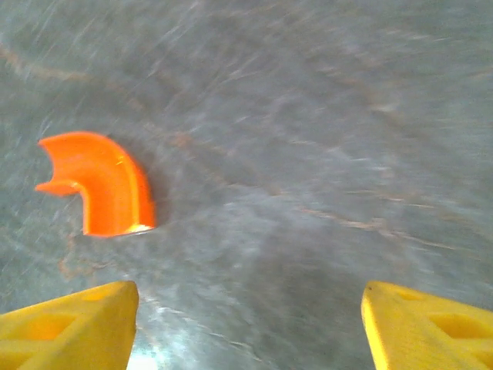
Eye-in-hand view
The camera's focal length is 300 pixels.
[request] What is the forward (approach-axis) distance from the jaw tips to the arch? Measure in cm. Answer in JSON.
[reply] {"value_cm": 9}
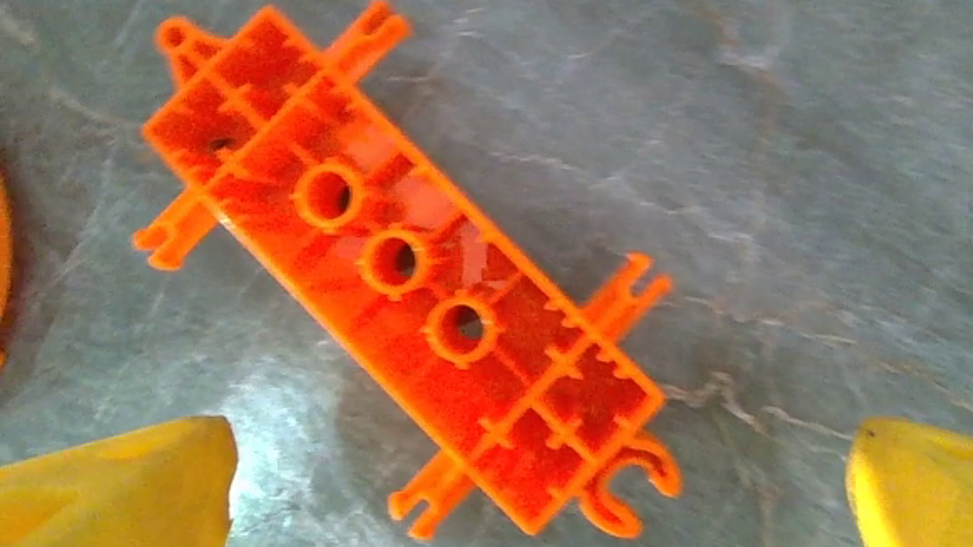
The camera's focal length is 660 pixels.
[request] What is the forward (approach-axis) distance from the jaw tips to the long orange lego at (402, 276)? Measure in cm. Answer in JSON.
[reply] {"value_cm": 3}
